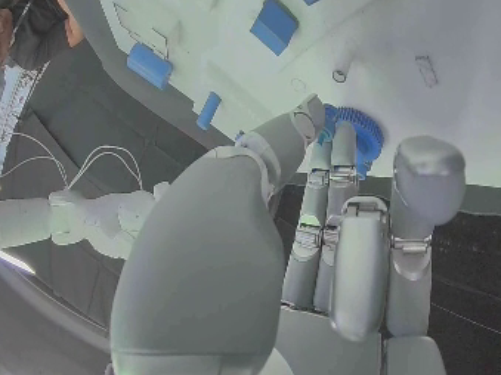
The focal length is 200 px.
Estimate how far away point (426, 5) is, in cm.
6.2
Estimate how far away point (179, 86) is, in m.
0.30
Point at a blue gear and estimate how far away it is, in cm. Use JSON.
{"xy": [368, 136], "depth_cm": 14.7}
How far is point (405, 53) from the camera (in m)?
0.09
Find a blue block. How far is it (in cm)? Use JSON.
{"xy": [275, 25], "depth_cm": 9.7}
